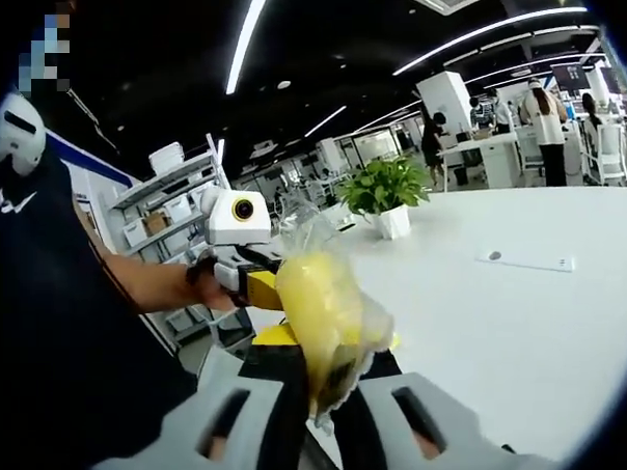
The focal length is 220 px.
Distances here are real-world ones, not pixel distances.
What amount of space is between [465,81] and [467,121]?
4.841ft

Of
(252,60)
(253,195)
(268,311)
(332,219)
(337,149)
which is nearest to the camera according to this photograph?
(253,195)

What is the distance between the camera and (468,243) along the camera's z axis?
0.565 m

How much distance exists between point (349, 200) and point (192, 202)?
188.0 cm

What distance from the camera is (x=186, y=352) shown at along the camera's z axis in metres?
1.950

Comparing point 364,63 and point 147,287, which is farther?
point 364,63

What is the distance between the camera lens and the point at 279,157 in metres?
5.594

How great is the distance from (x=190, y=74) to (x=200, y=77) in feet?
0.601

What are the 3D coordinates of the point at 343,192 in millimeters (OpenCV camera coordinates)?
(121, -175, 881)

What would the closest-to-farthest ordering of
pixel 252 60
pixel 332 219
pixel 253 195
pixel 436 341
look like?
pixel 253 195 → pixel 436 341 → pixel 332 219 → pixel 252 60

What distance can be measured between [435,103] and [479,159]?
6.369 feet

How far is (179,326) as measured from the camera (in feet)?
7.273

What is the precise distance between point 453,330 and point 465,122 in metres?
5.209

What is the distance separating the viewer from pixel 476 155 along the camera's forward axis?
2.985 meters

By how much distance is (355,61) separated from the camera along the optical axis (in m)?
2.695

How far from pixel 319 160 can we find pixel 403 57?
3542 millimetres

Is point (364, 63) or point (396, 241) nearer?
point (396, 241)

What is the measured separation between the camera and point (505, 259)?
0.407m

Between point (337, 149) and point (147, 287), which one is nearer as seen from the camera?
point (147, 287)

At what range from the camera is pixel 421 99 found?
409.4cm

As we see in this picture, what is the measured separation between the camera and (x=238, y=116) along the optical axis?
3494mm

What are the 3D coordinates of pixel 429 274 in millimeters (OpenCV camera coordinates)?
(322, 113, 544)

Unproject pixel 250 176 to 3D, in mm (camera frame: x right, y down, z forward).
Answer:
(-1661, -1520, 5461)
